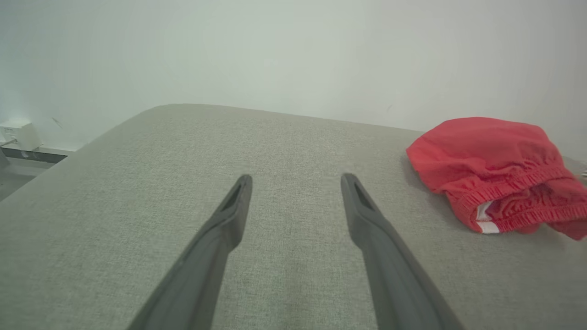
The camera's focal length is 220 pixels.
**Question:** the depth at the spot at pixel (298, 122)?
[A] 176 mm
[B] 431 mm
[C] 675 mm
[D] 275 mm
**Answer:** [B] 431 mm

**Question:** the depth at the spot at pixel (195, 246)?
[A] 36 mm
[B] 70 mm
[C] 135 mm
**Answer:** [B] 70 mm

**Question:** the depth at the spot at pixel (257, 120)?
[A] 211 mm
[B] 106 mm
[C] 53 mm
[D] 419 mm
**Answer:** [D] 419 mm

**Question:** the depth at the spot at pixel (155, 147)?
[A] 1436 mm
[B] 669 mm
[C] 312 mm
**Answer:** [C] 312 mm

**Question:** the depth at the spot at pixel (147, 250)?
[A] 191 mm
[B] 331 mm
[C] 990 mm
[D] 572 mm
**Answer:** [A] 191 mm

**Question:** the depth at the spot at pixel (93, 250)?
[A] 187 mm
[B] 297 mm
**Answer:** [A] 187 mm

